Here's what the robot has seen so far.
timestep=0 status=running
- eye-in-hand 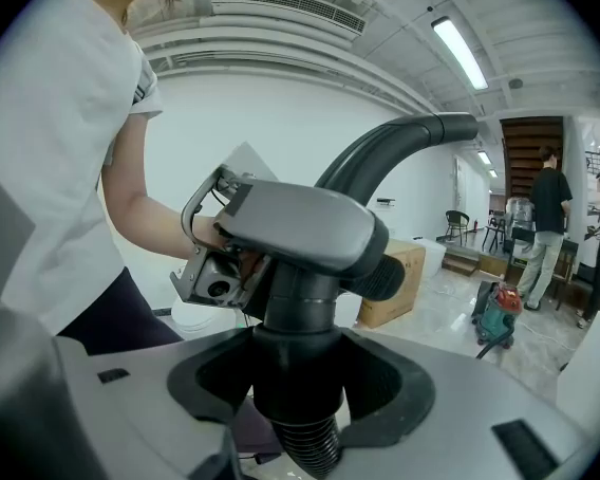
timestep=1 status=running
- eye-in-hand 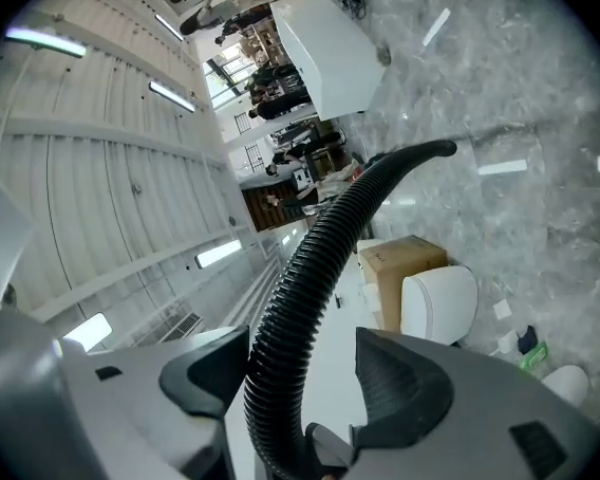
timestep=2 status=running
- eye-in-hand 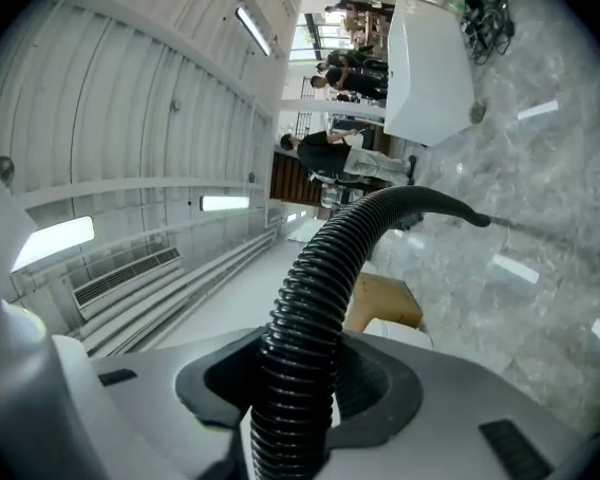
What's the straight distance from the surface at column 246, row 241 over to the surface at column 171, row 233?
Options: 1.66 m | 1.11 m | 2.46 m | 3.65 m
1.66 m
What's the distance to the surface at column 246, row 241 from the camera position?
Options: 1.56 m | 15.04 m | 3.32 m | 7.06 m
3.32 m
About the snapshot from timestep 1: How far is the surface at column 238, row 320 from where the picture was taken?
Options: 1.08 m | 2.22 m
2.22 m
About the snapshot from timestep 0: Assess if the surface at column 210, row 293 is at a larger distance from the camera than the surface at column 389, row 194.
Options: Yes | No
No
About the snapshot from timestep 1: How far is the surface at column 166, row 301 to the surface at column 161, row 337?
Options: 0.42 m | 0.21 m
0.42 m
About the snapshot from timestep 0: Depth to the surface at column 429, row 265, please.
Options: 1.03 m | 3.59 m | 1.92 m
1.92 m
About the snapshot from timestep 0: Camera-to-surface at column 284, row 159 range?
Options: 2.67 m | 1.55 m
1.55 m
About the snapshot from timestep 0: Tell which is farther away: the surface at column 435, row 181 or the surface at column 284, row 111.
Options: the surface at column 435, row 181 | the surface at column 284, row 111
the surface at column 435, row 181
